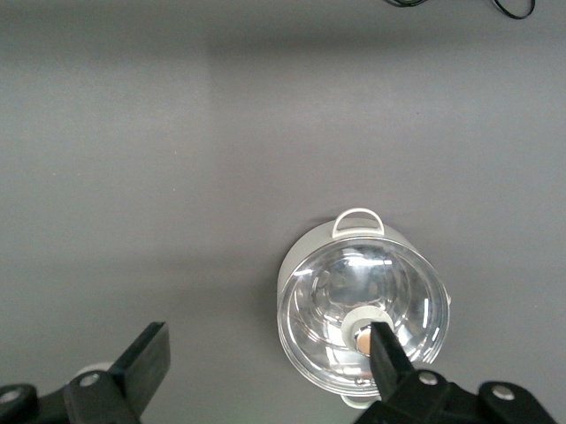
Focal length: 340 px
### What distance separates pixel x=141, y=132 from the camera?
(a) 56.3 centimetres (b) 34.4 centimetres
(a) 56.3 centimetres

### So how far away from us is pixel x=237, y=149 in this picture?
(a) 120.5 centimetres (b) 56.6 centimetres (c) 256.7 centimetres
(b) 56.6 centimetres

### Which is at a greater distance from the camera, pixel x=338, y=317 or pixel x=156, y=339?
(a) pixel x=156, y=339 (b) pixel x=338, y=317
(b) pixel x=338, y=317

### What is the distance between pixel x=141, y=132 and pixel x=106, y=341, measured point to point?
(a) 38.4 centimetres (b) 8.1 centimetres (c) 22.9 centimetres (d) 13.6 centimetres
(a) 38.4 centimetres

